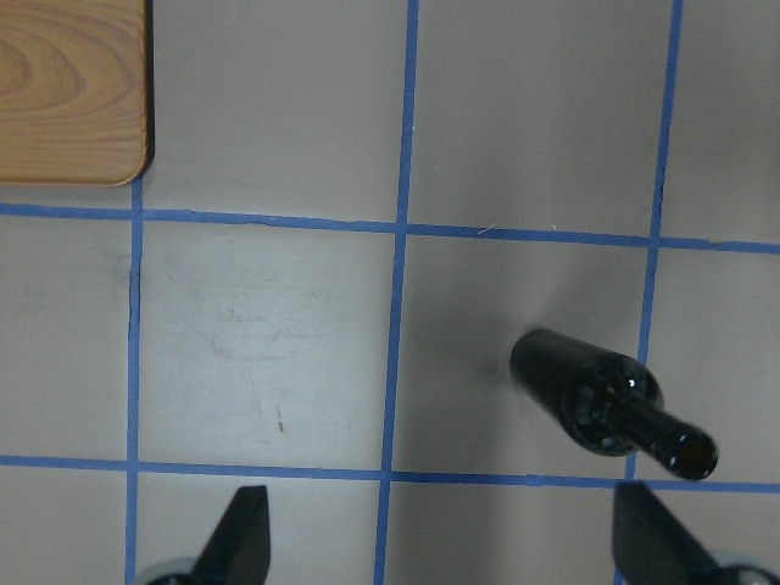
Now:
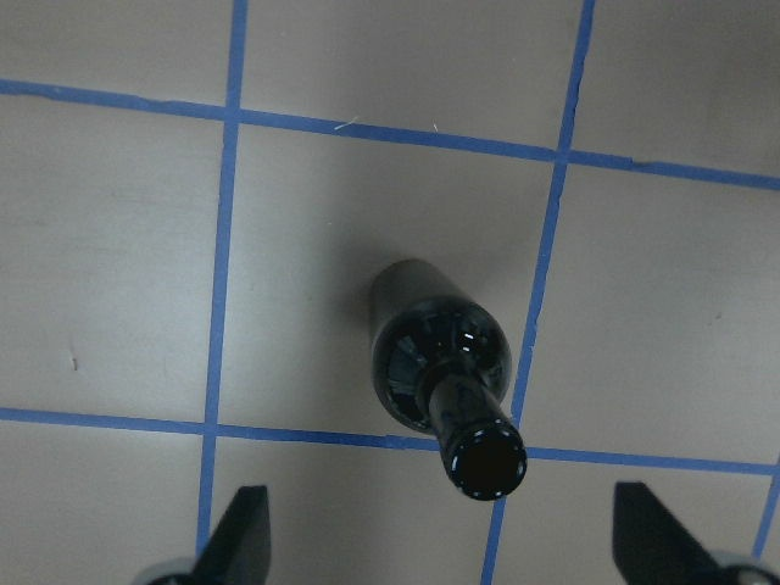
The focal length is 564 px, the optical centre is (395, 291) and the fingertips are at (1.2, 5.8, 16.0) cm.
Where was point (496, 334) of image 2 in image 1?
[650, 376]
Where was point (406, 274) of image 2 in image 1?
[545, 341]
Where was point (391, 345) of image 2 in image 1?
[574, 392]
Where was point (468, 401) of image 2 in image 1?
[662, 418]
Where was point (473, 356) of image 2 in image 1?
[638, 394]
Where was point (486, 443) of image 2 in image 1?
[690, 444]
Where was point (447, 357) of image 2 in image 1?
[624, 397]
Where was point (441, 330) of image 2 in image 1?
[610, 378]
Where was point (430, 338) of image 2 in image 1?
[604, 384]
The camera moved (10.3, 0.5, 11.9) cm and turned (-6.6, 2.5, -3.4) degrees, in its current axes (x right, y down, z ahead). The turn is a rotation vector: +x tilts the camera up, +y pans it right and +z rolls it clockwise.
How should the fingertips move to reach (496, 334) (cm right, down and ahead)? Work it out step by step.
Same point in image 1: (650, 376)
Lens distortion: small
Without the rotation = (650, 376) rotated by (6.6, -2.5, 3.4) degrees = (615, 323)
Shift in x = 615 - 496 = 119 px
Pixels from centre = 615 - 395 = 220 px
Depth = (focal length * move right - pixels from centre * move ahead) / shift = (564 * 10.3 - 220 * 11.9) / 119 = (5809.2 - 2618) / 119 = 3191.2 / 119 = 26.8 cm
Right of the camera = (x - centre x) * depth / focal length = (496 - 395) * 26.8 / 564 = 4.8 cm
Down from the camera = (y - centre y) * depth / focal length = (334 - 291) * 26.8 / 564 = 2.0 cm
Offset = (right, down, depth) - fingertips = (4.8, 2.0, 26.8) - (1.2, 5.8, 16.0) = (3.6, -3.8, 10.8) cm
Between the fingers? no
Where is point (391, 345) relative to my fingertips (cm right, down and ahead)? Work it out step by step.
Same point in image 1: (574, 392)
Lens distortion: small
Without the rotation = (574, 392) rotated by (6.6, -2.5, 3.4) degrees = (541, 335)
Shift in x = 541 - 391 = 150 px
Pixels from centre = 541 - 395 = 146 px
Depth = (focal length * move right - pixels from centre * move ahead) / shift = (564 * 10.3 - 146 * 11.9) / 150 = (5809.2 - 1737.4) / 150 = 4071.8 / 150 = 27.1 cm
Right of the camera = (x - centre x) * depth / focal length = (391 - 395) * 27.1 / 564 = -0.2 cm
Down from the camera = (y - centre y) * depth / focal length = (345 - 291) * 27.1 / 564 = 2.6 cm
Offset = (right, down, depth) - fingertips = (-0.2, 2.6, 27.1) - (1.2, 5.8, 16.0) = (-1.4, -3.2, 11.1) cm
Between the fingers? no
